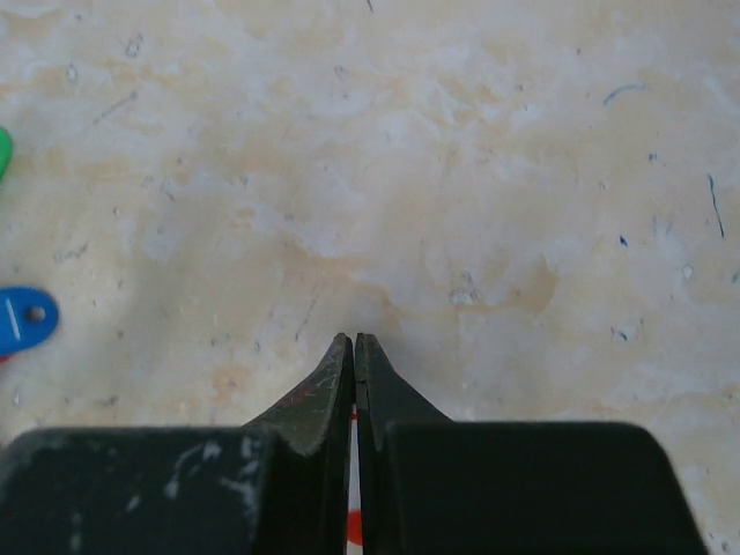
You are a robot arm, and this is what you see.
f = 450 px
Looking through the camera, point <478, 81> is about 0.17 m away.
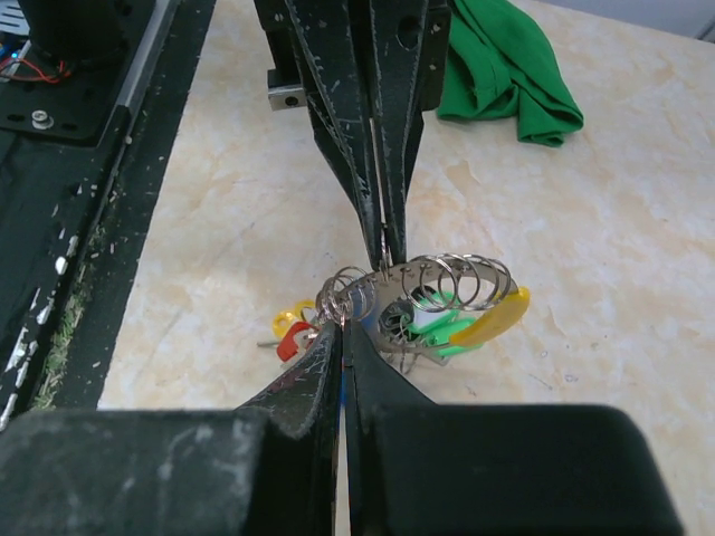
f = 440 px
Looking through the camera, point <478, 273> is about 0.16 m away.
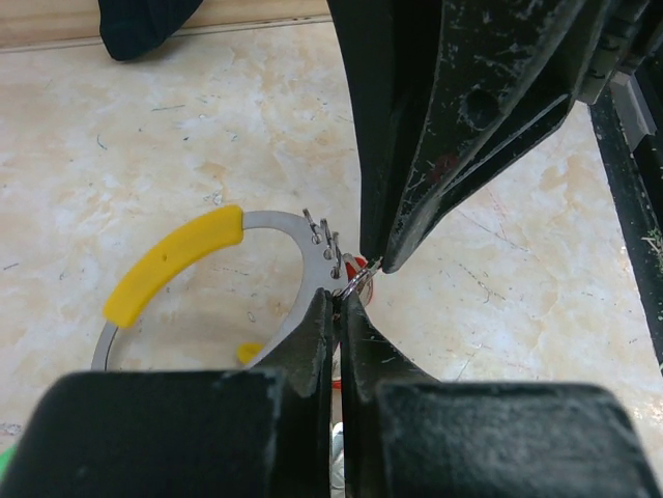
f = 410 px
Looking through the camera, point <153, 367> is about 0.20 m away.
